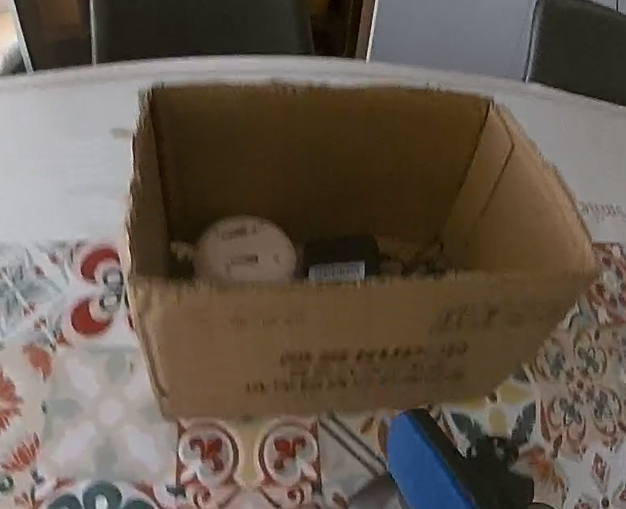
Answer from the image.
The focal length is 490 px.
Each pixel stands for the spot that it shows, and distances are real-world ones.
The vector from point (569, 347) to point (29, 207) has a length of 49.6 centimetres.
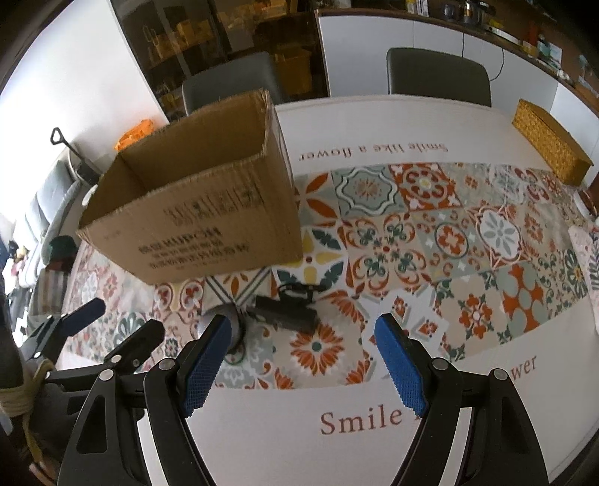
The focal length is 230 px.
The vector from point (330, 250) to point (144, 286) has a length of 28.4 centimetres.
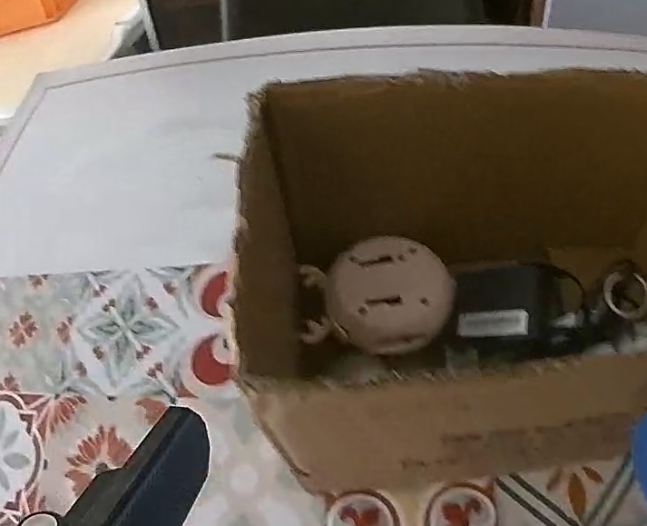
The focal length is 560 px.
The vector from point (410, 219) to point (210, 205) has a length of 17.1 centimetres.
